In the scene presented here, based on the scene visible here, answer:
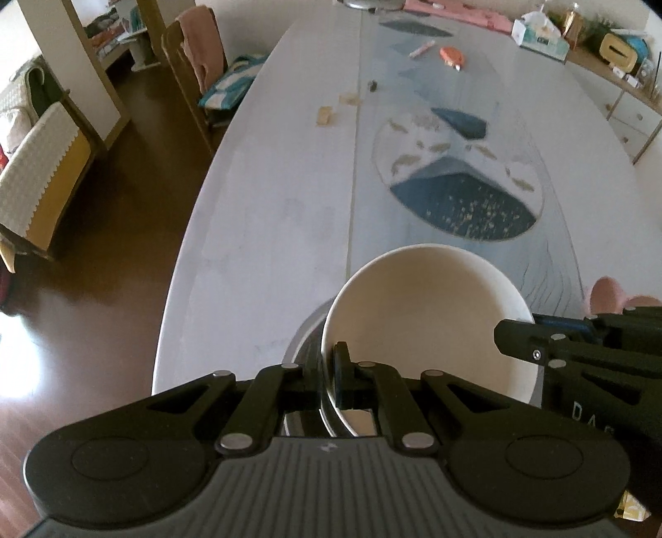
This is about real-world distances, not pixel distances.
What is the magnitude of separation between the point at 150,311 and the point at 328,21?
120.1cm

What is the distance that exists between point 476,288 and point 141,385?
4.067 feet

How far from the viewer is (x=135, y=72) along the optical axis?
2109mm

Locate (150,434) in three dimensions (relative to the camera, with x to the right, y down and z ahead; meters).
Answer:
(-0.040, 0.036, 0.055)

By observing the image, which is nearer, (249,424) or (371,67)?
(249,424)

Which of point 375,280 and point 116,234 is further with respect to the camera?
point 116,234

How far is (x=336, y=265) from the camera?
318 millimetres

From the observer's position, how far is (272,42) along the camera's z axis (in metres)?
0.980

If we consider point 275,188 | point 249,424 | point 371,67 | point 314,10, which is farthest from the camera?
point 314,10

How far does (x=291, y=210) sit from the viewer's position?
13.76 inches

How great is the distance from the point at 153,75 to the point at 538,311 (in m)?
3.064

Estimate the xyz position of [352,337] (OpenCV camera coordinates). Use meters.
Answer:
(0.014, 0.034, 0.171)

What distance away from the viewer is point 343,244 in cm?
32.8

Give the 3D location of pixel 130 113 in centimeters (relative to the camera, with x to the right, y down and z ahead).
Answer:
(-148.8, -122.1, 174.4)

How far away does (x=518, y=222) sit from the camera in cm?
33.0

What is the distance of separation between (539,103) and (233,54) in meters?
1.183

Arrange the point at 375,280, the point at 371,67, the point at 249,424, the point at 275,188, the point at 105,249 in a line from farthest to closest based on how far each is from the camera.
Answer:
the point at 105,249, the point at 371,67, the point at 275,188, the point at 375,280, the point at 249,424

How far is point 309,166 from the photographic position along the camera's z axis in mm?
376

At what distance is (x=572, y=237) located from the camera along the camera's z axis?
318mm

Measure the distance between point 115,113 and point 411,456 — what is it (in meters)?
2.402

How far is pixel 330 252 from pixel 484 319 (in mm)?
190

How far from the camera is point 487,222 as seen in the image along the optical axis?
331 millimetres

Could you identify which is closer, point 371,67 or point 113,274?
point 371,67
